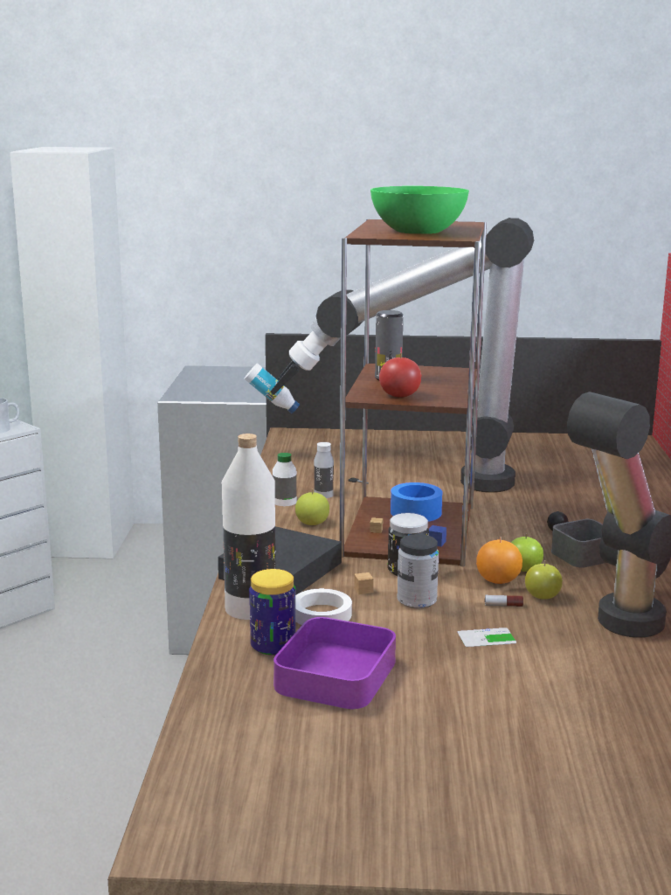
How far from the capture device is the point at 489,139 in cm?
404.7

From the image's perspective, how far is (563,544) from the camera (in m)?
2.076

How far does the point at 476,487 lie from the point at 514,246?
539 mm

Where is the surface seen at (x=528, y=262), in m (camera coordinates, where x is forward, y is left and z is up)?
(4.191, -0.741, 0.711)

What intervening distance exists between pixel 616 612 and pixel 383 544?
1.641 ft

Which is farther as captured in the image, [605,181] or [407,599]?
[605,181]

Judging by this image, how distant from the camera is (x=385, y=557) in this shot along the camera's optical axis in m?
2.080

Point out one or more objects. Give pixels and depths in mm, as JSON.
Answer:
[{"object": "battery", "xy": [503, 600], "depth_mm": 1887}, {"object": "bottle", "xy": [267, 385], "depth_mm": 2539}]

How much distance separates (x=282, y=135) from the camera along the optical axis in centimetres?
403.2

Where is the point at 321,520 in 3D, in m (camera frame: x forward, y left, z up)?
(2.226, 0.028, -0.149)

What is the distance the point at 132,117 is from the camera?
4005mm

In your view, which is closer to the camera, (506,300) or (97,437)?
(506,300)

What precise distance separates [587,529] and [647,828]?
885mm

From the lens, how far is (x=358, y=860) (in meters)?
1.266

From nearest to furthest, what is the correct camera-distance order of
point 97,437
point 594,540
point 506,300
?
point 594,540, point 506,300, point 97,437

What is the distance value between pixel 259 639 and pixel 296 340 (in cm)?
124.4

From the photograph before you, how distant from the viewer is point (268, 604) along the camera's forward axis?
5.555 feet

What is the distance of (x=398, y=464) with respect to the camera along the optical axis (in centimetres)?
261.6
